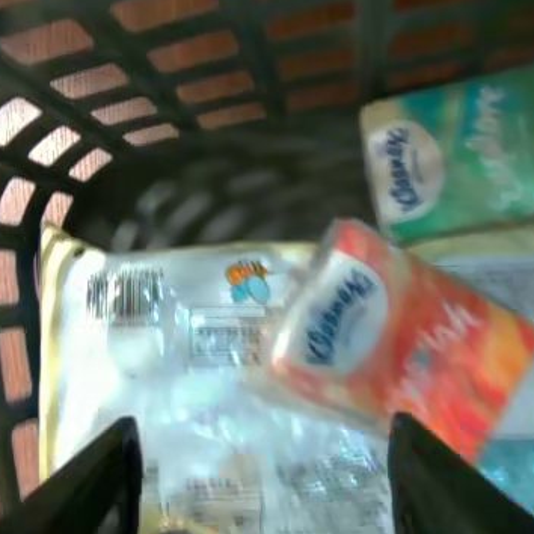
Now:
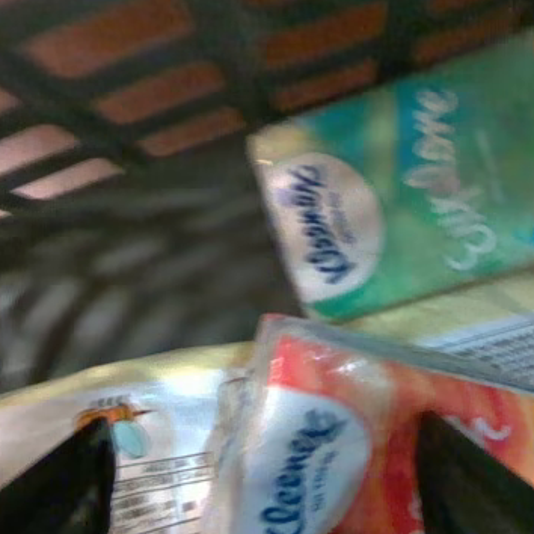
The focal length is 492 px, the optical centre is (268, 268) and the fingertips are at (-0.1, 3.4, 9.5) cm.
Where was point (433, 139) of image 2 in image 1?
[487, 118]
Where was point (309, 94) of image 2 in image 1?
[409, 80]
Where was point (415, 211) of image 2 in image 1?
[468, 166]
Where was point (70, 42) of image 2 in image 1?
[277, 21]
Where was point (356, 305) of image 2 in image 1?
[419, 229]
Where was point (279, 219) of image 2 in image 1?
[374, 164]
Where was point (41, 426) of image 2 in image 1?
[203, 268]
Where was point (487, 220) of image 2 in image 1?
[518, 177]
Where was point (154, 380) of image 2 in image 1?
[278, 255]
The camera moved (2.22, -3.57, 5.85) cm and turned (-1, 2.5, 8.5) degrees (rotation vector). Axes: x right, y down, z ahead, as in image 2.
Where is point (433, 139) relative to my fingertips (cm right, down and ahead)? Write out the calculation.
Match in image 1: (487, 118)
Lens distortion: small
Without the rotation = (487, 118) rotated by (1, -2.5, -8.5) degrees = (438, 82)
Disparity in y = 82 - 139 = -57 px
Pixels from centre = 82 - 268 = -186 px
Depth = (focal length * move down - pixels from centre * move ahead) / disparity = (492 * (-3.57) - (-186) * 5.85) / (-57) = (-1756.44 - (-1088.1)) / (-57) = -668.34 / (-57) = 11.7 cm
Right of the camera = (x - centre x) * depth / focal length = (433 - 268) * 11.7 / 492 = 3.9 cm
Down from the camera = (y - centre y) * depth / focal length = (139 - 268) * 11.7 / 492 = -3.1 cm
From the fingertips = (right, down, depth) - fingertips = (3.9, -3.1, 11.7) - (-0.1, 3.4, 9.5) = (4.0, -6.5, 2.2) cm
Is that point where the fingertips would close? no
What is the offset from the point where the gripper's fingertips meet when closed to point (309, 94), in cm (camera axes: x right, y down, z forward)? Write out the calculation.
Match in image 1: (409, 80)
Lens distortion: small
Without the rotation = (409, 80) rotated by (1, -2.5, -8.5) degrees = (357, 55)
Disparity in x = 357 - 309 = 48 px
Pixels from centre = 357 - 268 = 89 px
Depth = (focal length * move right - pixels from centre * move ahead) / disparity = (492 * 2.22 - 89 * 5.85) / 48 = (1092.24 - 520.65) / 48 = 571.59 / 48 = 11.9 cm
Right of the camera = (x - centre x) * depth / focal length = (309 - 268) * 11.9 / 492 = 1.0 cm
Down from the camera = (y - centre y) * depth / focal length = (94 - 268) * 11.9 / 492 = -4.2 cm
From the fingertips = (right, down, depth) - fingertips = (1.0, -4.2, 11.9) - (-0.1, 3.4, 9.5) = (1.1, -7.6, 2.4) cm
Is that point where the fingertips would close? no
